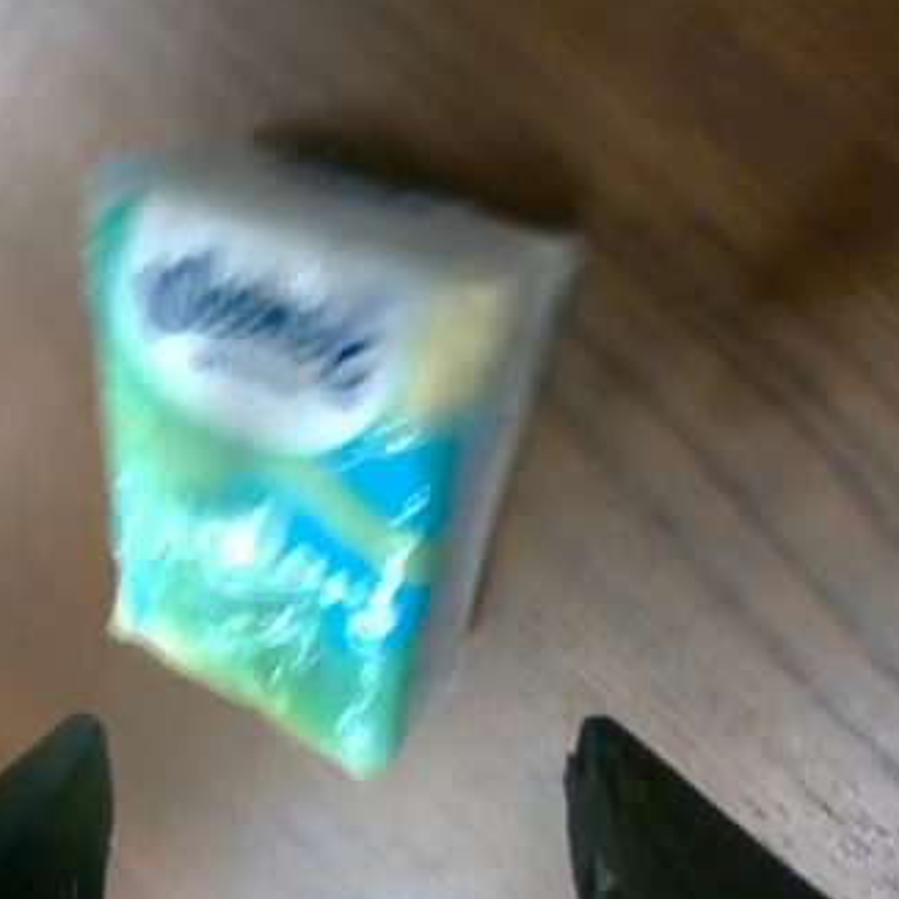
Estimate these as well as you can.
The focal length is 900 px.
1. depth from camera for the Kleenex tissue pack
about 9.1 cm
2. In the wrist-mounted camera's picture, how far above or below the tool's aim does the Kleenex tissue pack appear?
4.5 cm up
